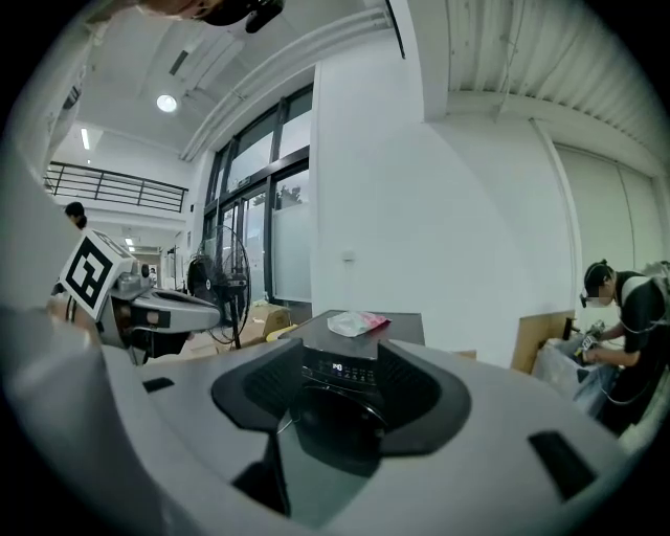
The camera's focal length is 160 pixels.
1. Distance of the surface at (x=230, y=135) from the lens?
291.9 centimeters
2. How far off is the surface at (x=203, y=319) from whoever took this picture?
14.9 centimeters
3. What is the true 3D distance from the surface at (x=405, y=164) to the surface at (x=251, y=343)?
211.2 centimeters
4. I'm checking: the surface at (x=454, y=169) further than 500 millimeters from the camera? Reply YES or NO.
YES
